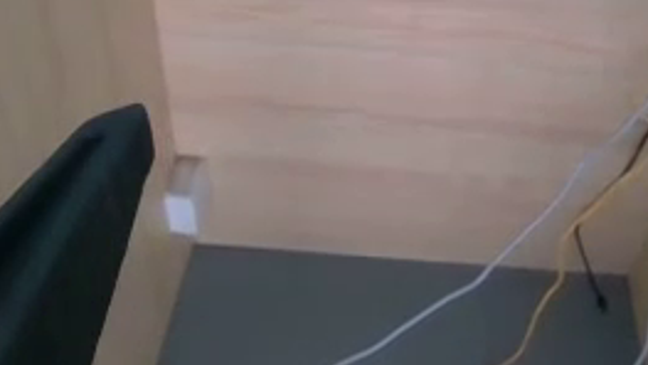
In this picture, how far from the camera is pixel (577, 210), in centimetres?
About 127.1 cm.

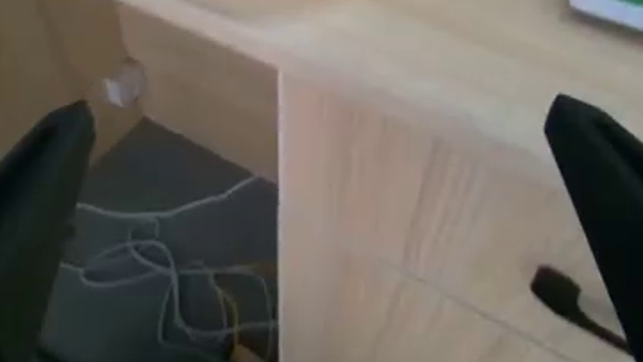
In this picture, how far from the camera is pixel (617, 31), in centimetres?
About 31.2 cm.

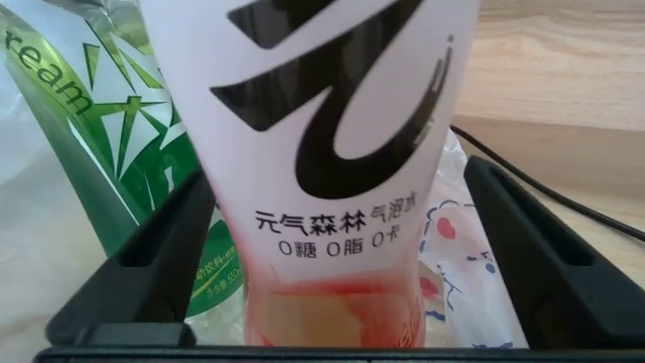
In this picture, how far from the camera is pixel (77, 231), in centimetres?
About 19.1 cm.

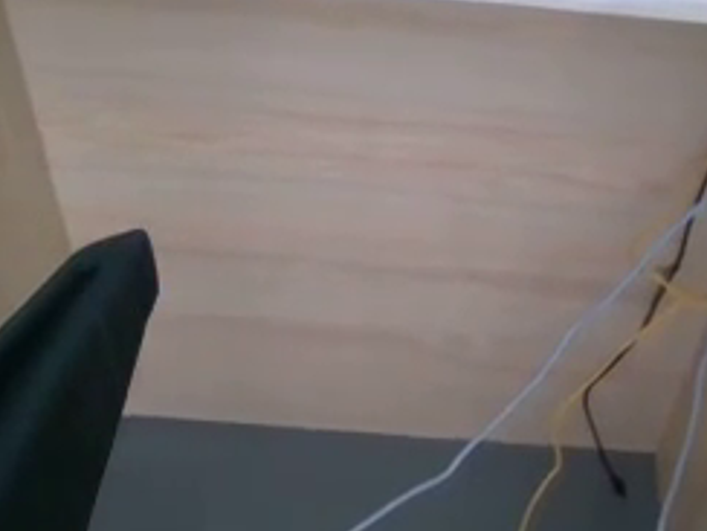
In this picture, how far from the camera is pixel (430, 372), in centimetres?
About 124.0 cm.

